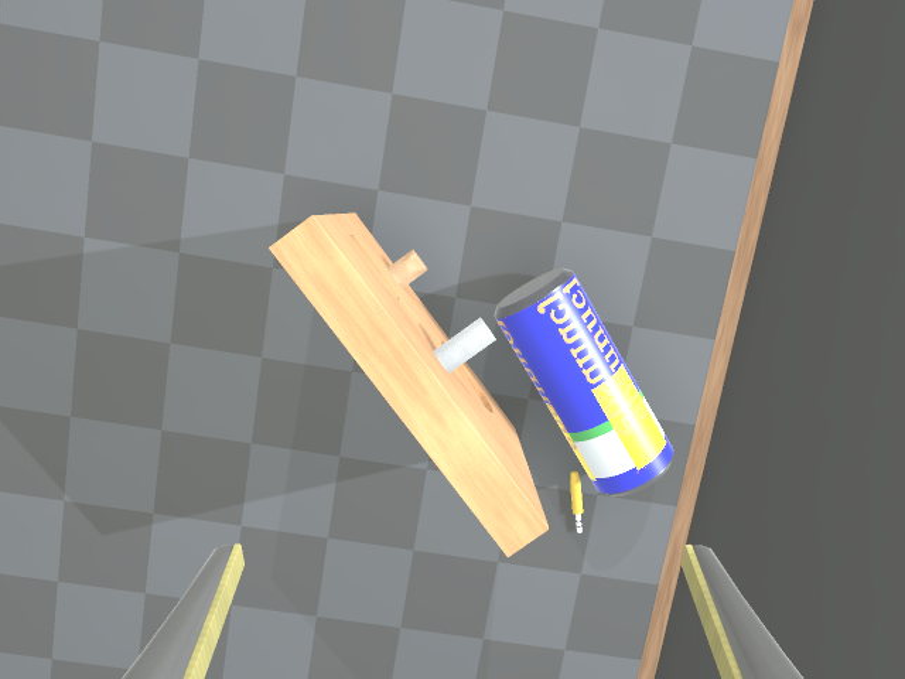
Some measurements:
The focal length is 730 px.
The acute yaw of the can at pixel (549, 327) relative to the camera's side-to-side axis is 59 degrees.
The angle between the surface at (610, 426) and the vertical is 87 degrees.
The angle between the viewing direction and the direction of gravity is 10 degrees.
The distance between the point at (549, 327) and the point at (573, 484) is 5 in.
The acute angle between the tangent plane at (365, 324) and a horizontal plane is 0 degrees.
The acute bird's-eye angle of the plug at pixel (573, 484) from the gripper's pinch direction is 84 degrees.
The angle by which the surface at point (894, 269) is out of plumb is 0 degrees.
